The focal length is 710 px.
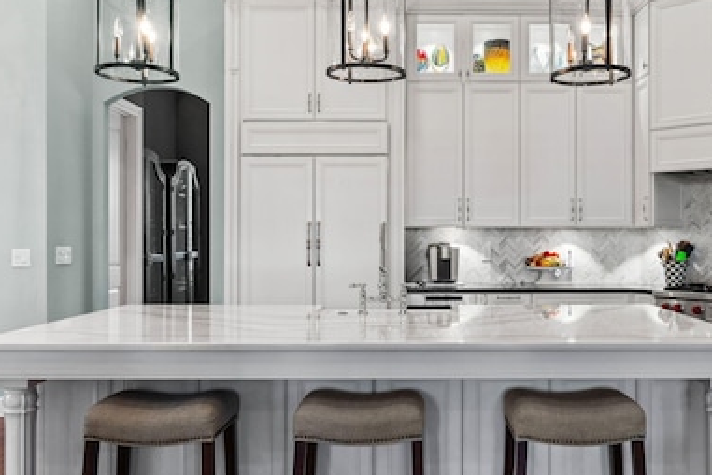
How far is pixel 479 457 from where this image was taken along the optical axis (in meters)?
2.78

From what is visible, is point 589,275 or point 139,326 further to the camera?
point 589,275

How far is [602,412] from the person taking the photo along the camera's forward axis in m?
2.36

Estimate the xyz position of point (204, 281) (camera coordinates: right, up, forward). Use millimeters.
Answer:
(-1424, -424, 6945)

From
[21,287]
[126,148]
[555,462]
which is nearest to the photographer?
[555,462]

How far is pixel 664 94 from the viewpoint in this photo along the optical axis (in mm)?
4808

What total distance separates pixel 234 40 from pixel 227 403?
3.17 m

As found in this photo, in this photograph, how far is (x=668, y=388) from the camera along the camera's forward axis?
8.85 ft

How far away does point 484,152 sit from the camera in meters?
5.24

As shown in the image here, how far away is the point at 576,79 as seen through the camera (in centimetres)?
280

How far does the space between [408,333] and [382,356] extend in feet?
0.62

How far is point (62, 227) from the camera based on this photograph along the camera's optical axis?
5.23 m

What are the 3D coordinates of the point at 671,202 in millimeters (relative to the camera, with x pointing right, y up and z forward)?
(2330, 256, 5071)

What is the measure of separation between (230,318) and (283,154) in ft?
7.03

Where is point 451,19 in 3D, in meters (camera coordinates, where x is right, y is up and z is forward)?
(0.71, 1.60, 5.26)

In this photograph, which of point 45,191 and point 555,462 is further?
point 45,191

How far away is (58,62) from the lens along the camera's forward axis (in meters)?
5.22

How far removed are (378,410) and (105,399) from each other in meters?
1.00

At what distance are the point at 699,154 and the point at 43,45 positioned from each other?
176 inches

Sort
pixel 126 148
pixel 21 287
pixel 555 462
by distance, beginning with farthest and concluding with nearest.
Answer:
pixel 126 148 > pixel 21 287 > pixel 555 462

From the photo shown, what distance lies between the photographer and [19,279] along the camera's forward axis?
197 inches

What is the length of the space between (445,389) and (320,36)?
3051 millimetres
